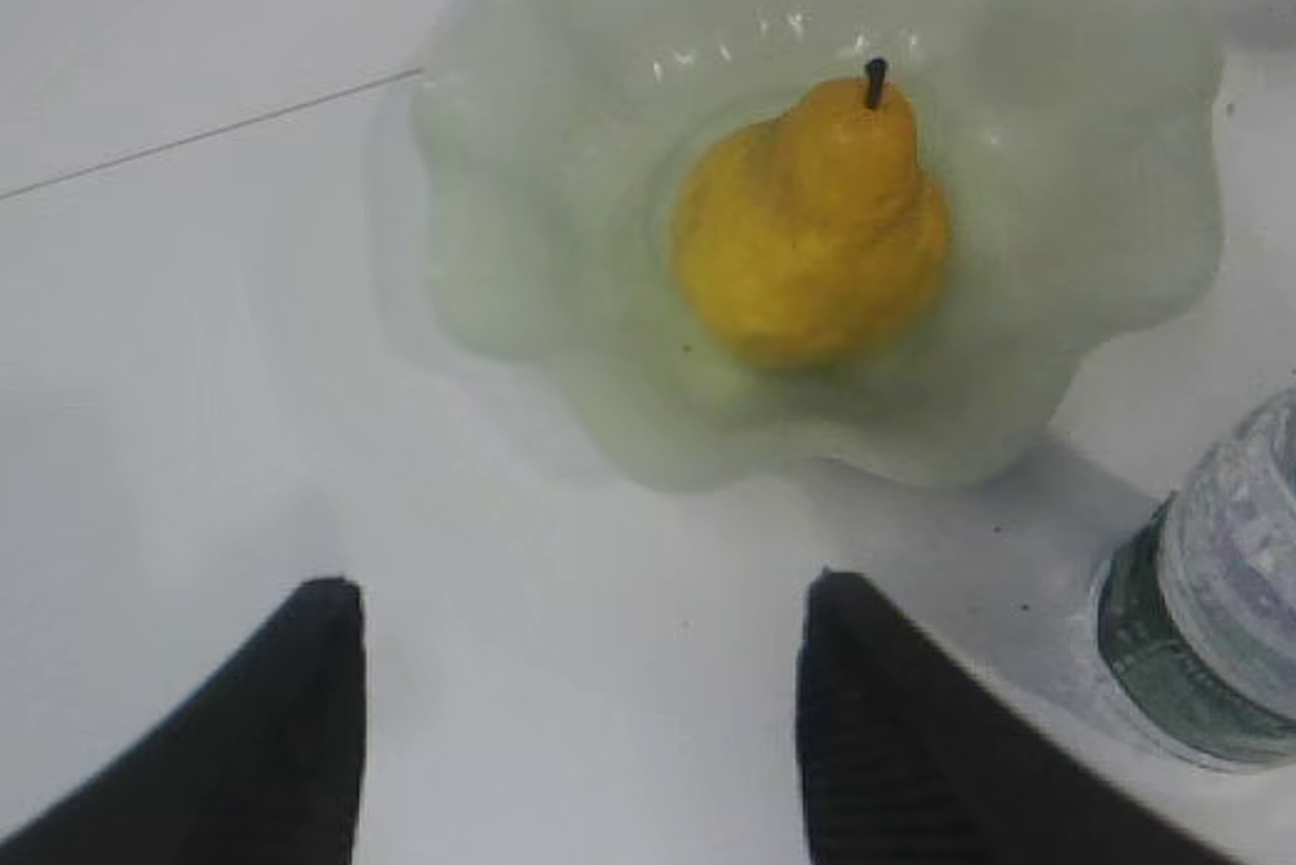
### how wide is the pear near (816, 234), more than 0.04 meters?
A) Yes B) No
A) Yes

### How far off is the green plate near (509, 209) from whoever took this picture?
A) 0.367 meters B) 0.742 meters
A) 0.367 meters

